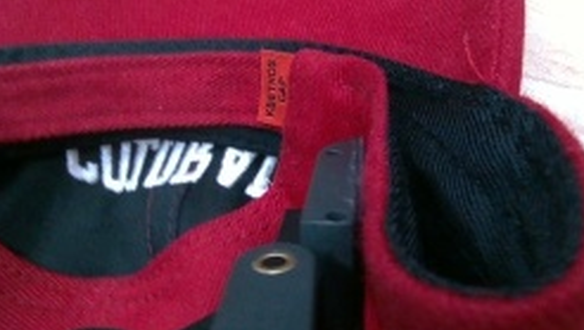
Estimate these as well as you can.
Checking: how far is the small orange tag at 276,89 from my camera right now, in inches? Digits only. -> 5.0
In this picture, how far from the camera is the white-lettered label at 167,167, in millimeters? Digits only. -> 143
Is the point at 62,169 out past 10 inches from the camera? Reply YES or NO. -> NO
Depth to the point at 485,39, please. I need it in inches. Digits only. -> 4.4
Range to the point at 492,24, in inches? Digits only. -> 4.4
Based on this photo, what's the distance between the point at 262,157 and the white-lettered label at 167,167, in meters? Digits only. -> 0.026
